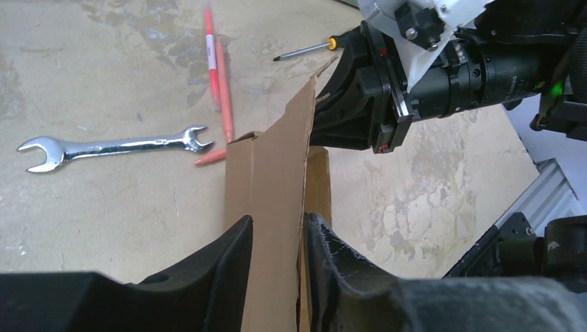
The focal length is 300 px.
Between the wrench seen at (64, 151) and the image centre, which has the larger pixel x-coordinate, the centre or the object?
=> the centre
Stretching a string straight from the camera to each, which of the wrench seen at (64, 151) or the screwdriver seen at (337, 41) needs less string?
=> the wrench
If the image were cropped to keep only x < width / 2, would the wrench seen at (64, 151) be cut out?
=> no
